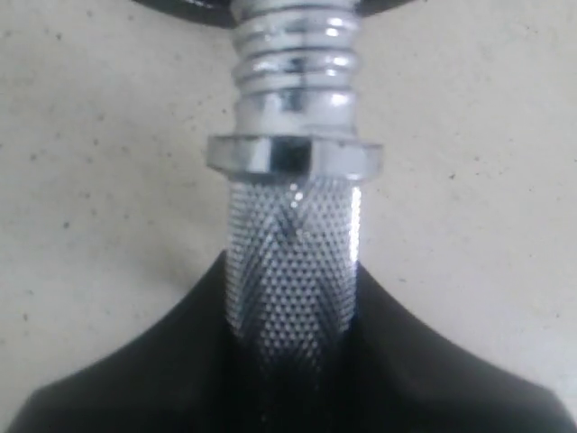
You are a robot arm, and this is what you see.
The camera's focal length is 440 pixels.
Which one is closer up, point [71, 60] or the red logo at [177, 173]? not in view
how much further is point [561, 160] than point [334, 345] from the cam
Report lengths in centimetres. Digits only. 9
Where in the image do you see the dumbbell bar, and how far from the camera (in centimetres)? [291, 262], 8 cm
